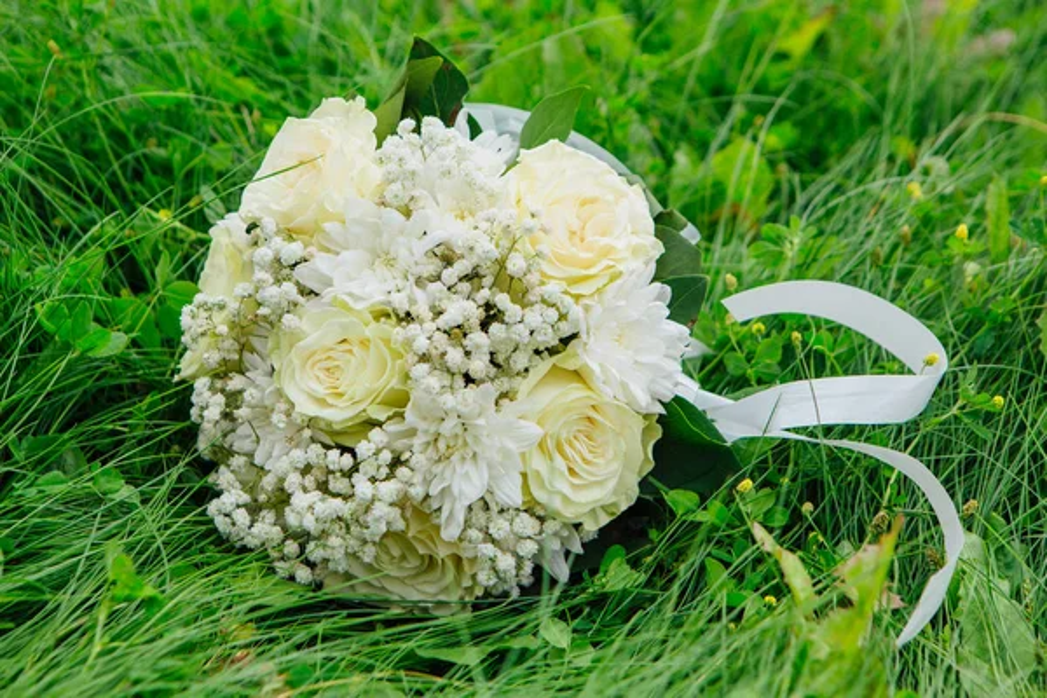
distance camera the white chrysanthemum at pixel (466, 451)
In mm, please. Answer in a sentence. Along the camera's viewing axis, the white chrysanthemum at pixel (466, 451) is 733 mm out.
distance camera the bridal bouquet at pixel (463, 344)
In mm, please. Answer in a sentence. Along the camera's viewing axis, the bridal bouquet at pixel (463, 344) is 736 mm out.
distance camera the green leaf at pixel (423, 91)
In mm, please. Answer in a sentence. Along the camera's viewing axis, the green leaf at pixel (423, 91) is 831 mm out.
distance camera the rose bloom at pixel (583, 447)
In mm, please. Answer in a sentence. Along the camera's viewing axis, the rose bloom at pixel (583, 447) is 746 mm out.
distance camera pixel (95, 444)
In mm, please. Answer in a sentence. Along the camera's viewing axis, pixel (95, 444) is 827 mm out.
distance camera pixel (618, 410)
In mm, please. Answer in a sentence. Along the camera's viewing axis, pixel (618, 410) is 749 mm out.
